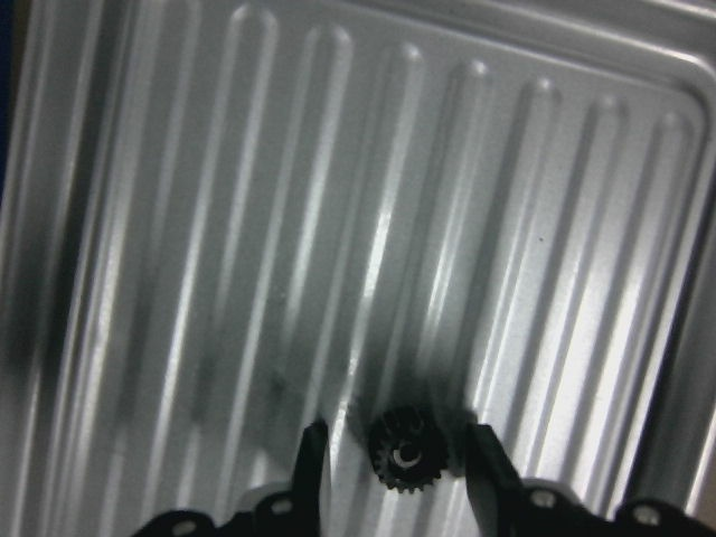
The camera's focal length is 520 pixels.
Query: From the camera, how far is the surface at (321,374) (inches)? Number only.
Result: 5.9
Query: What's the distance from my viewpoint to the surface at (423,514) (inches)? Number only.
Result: 6.2
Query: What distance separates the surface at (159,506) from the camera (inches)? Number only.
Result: 6.0
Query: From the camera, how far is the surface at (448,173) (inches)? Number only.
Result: 5.8
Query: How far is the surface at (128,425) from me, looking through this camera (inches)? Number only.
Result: 5.9
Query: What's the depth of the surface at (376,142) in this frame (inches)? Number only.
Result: 5.7
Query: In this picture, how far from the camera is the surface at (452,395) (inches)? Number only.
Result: 6.1
